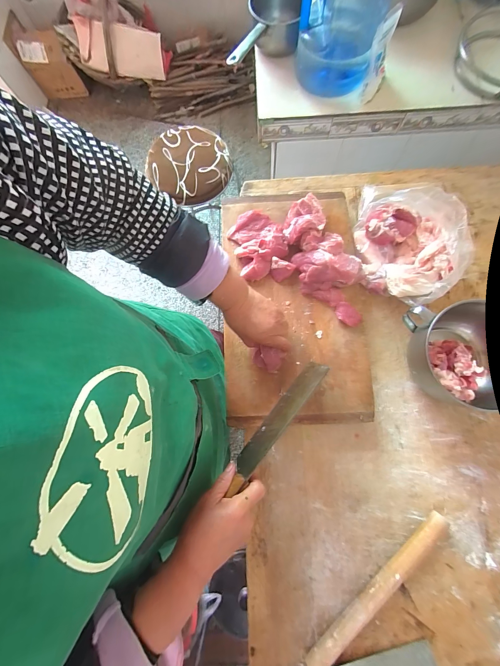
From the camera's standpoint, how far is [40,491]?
0.435 feet

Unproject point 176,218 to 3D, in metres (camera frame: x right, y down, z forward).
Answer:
(-0.085, -0.132, 0.327)

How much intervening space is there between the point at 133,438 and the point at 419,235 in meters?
0.575

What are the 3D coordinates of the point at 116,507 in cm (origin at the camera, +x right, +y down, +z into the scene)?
(-8.2, 10.7, 17.4)

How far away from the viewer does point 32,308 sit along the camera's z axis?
157mm

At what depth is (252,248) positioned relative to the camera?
0.503 m

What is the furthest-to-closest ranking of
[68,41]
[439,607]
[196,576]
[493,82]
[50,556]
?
[68,41] > [493,82] > [439,607] > [196,576] > [50,556]

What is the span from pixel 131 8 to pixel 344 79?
1669 mm

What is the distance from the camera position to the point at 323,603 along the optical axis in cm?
44.1

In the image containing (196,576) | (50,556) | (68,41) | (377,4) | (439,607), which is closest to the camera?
(50,556)

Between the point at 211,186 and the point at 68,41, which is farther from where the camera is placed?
the point at 68,41

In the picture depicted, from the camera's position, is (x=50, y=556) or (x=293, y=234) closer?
(x=50, y=556)

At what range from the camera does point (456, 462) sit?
0.478 m

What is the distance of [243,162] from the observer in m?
1.503

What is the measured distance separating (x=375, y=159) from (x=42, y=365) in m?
1.077

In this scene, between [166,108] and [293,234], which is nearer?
[293,234]

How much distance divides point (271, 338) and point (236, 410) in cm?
13.6

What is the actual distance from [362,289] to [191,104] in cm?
170.3

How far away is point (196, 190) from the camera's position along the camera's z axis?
95.5 centimetres

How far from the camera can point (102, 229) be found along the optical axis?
279 millimetres

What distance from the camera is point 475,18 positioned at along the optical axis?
2.456 feet

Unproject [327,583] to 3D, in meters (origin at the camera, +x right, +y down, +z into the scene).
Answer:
(0.122, 0.396, 0.447)

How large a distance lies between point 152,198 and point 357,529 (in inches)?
22.26
